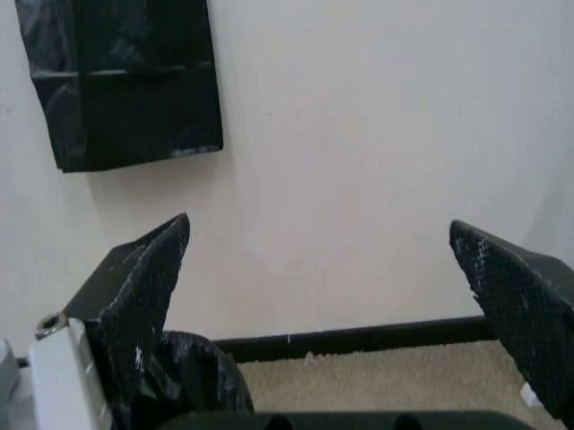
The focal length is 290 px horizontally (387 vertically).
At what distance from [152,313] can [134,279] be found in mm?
13

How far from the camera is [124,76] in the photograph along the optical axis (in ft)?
1.592

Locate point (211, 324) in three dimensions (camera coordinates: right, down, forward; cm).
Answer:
(-17.3, 19.7, 70.5)

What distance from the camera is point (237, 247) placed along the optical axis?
0.639m

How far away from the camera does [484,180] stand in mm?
582

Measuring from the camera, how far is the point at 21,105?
1.808 ft

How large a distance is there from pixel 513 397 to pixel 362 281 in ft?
1.123

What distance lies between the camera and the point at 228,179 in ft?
1.938

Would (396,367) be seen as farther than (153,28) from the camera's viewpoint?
Yes

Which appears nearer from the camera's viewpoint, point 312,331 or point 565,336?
point 565,336

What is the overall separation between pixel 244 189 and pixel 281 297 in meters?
0.213

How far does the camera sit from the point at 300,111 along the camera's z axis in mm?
546

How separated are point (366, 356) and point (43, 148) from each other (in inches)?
30.61

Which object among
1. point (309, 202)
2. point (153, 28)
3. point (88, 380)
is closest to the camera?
point (88, 380)

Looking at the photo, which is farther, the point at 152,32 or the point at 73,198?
the point at 73,198

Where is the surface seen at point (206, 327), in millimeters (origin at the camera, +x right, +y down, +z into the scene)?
(-185, 203, 708)

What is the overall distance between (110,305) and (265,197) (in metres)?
0.535

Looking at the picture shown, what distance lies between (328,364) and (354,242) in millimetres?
238

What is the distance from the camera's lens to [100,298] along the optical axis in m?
0.071

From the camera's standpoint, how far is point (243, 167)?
1.908ft

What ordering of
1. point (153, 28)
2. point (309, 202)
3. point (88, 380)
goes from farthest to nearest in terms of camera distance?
1. point (309, 202)
2. point (153, 28)
3. point (88, 380)

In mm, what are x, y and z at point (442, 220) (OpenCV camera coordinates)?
(339, 7, 611)

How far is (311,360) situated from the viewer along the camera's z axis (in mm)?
708
